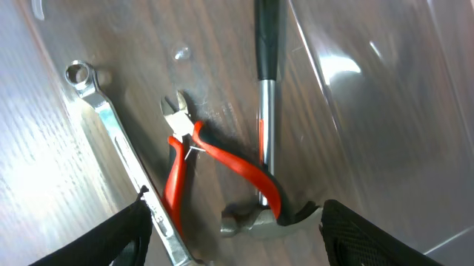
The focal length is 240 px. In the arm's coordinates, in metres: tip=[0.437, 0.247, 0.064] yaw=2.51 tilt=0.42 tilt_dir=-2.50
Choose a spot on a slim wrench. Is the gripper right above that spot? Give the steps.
Slim wrench: at (86, 85)
Spot straight below the gripper: (221, 179)
Gap right in the image ≈ -0.085 m
Gap up in the image ≈ 0.062 m
Image right, in the arm's axes = (cos(yaw), sin(yaw)) = (cos(2.51), sin(2.51)) = (-0.807, 0.590)
Image up, in the arm's axes = (-sin(yaw), cos(yaw)) = (-0.590, -0.807)
Move = gap right * image right + gap up * image up = -0.085 * (-0.807, 0.590) + 0.062 * (-0.590, -0.807) = (0.032, -0.100) m
New position = tip + move = (0.437, 0.247) + (0.032, -0.100) = (0.469, 0.147) m
Length of the move = sqrt(0.032^2 + (-0.100)^2) = 0.105 m
Lined up (within 0.02 m)? 0.105 >= 0.02, so no
